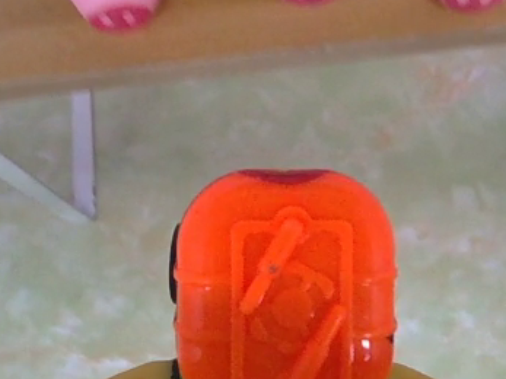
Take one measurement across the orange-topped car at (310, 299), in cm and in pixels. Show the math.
Actual size ≈ 2.4 cm
Opposite edges: (175, 299), (392, 299)
Size in pixels = 392 - 175 = 217 px
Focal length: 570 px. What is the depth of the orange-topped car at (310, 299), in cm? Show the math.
Distance = focal length × actual size / size in pixels = 570 × 2.4 / 217 = 6.3 cm
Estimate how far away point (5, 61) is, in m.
0.170
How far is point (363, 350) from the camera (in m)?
0.062
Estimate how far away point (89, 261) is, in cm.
31.6
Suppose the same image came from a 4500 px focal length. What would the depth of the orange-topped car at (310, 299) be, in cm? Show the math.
Distance = focal length × actual size / size in pixels = 4500 × 2.4 / 217 = 49.8 cm
